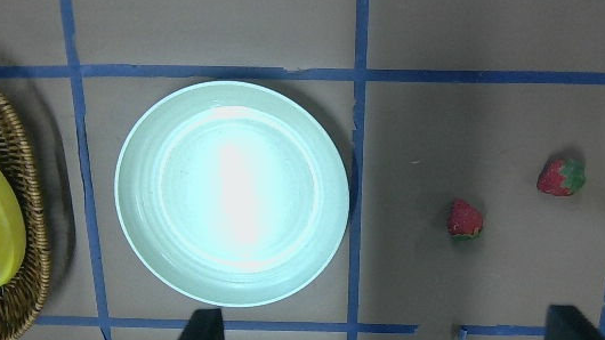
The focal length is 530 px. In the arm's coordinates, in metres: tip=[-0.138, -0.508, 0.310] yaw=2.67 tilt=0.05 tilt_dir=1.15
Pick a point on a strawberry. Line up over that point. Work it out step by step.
Strawberry: at (562, 178)
Where the gripper would land: (365, 145)
Offset right in the image ≈ 0.160 m
Offset up in the image ≈ -0.024 m
Image right, in the arm's axes = (cos(yaw), sin(yaw)) = (cos(2.67), sin(2.67)) = (-0.891, 0.454)
Image up, in the arm's axes = (-sin(yaw), cos(yaw)) = (-0.454, -0.891)
Move = offset right · image right + offset up · image up = 0.160 · (-0.891, 0.454) + (-0.024) · (-0.454, -0.891) = (-0.132, 0.094) m
Goal = tip + move = (-0.138, -0.508) + (-0.132, 0.094) = (-0.270, -0.414) m
Distance to move = √((-0.132)² + 0.094²) = 0.162 m
Lined up already (within 0.02 m)? 0.162 ≥ 0.02, so no
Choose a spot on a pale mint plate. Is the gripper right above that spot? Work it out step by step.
Pale mint plate: at (233, 184)
Where the gripper would land: (365, 145)
Offset right in the image ≈ -0.115 m
Offset up in the image ≈ -0.030 m
Image right, in the arm's axes = (cos(yaw), sin(yaw)) = (cos(2.67), sin(2.67)) = (-0.891, 0.454)
Image up, in the arm's axes = (-sin(yaw), cos(yaw)) = (-0.454, -0.891)
Move = offset right · image right + offset up · image up = -0.115 · (-0.891, 0.454) + (-0.030) · (-0.454, -0.891) = (0.116, -0.025) m
Goal = tip + move = (-0.138, -0.508) + (0.116, -0.025) = (-0.022, -0.533) m
Distance to move = √(0.116² + (-0.025)²) = 0.119 m
Lined up (within 0.02 m)? 0.119 ≥ 0.02, so no
